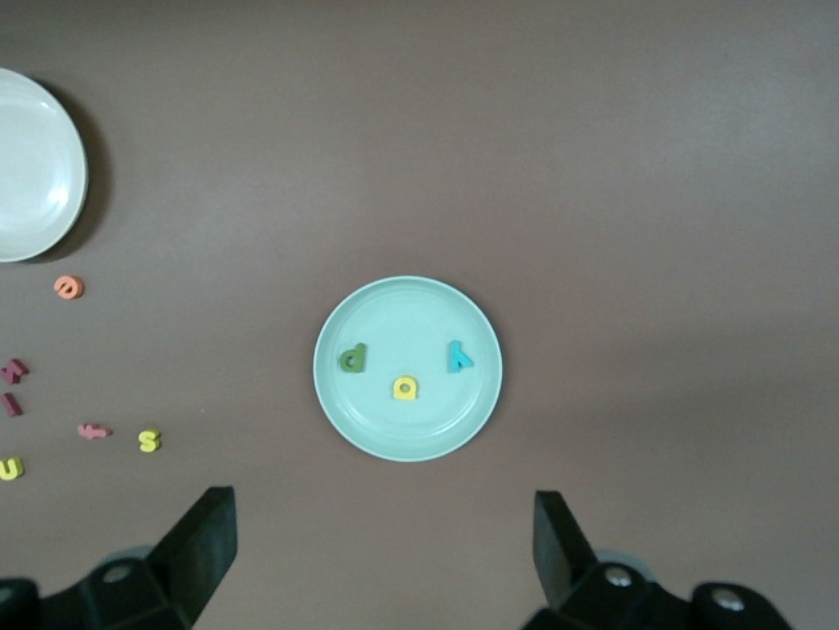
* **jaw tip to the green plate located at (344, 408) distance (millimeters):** 400
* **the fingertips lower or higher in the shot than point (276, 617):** higher
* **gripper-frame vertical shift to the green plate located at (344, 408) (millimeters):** 85 down
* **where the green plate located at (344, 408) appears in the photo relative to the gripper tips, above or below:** above
